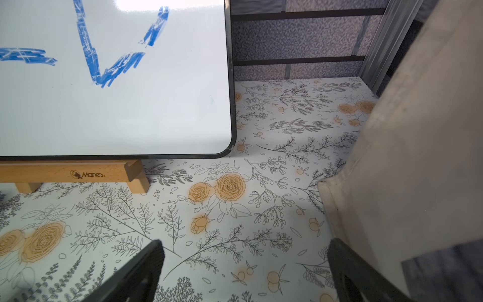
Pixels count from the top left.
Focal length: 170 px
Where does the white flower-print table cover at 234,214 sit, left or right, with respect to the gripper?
Hmm, left.
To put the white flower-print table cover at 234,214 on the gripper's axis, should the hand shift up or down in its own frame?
Move down.
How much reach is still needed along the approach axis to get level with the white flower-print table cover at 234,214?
It's 84 millimeters.
